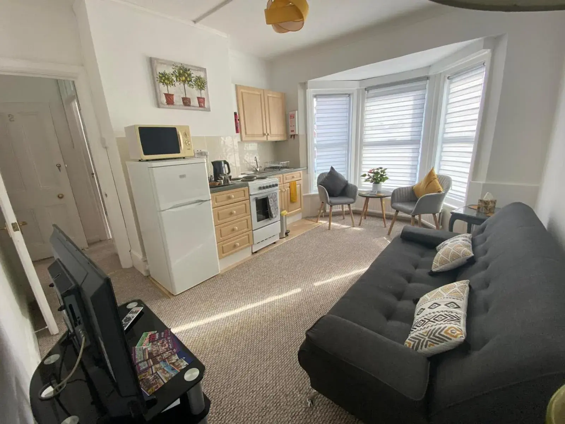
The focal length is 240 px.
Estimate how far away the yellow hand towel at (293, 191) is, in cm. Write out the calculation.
Opposite edges: (292, 181), (293, 202)
Real size ≈ 38.1 cm
Apparent size = √((293 - 292)² + (202 - 181)²) = 21 px
Distance = focal length · real size / apparent size = 240 · 38.1 / 21 = 435.4 cm
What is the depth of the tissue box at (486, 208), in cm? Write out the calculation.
Opposite edges: (477, 207), (495, 207)
Real size ≈ 18.6 cm
Apparent size = 495 - 477 = 18 px
Distance = focal length · real size / apparent size = 240 · 18.6 / 18 = 248.0 cm
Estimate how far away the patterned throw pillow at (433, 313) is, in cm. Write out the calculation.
Opposite edges: (437, 288), (437, 354)
Real size ≈ 29.7 cm
Apparent size = 354 - 288 = 66 px
Distance = focal length · real size / apparent size = 240 · 29.7 / 66 = 108.0 cm
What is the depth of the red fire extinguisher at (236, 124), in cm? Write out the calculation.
Opposite edges: (236, 111), (238, 134)
Real size ≈ 33.1 cm
Apparent size = √((238 - 236)² + (134 - 111)²) = 23 px
Distance = focal length · real size / apparent size = 240 · 33.1 / 23 = 345.4 cm
